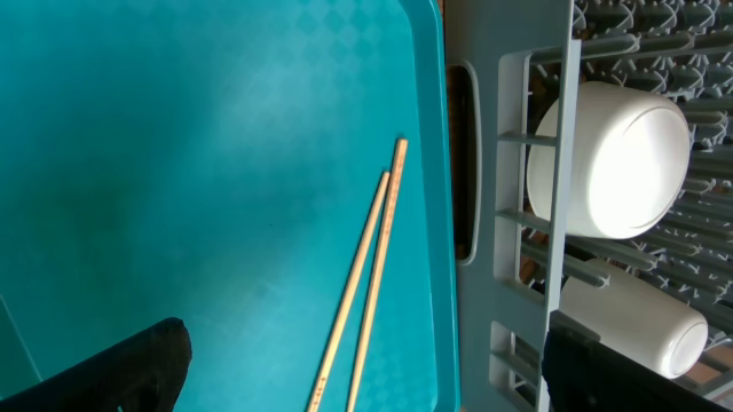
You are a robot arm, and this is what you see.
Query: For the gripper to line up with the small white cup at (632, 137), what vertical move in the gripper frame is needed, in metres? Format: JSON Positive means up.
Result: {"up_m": 0.010}
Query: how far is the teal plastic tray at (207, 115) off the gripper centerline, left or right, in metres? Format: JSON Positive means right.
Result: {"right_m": -0.096}
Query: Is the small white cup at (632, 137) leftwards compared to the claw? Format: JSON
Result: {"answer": false}
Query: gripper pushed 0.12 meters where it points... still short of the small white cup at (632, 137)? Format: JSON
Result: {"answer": true}
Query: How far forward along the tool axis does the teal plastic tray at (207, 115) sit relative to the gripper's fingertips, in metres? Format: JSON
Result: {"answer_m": 0.155}
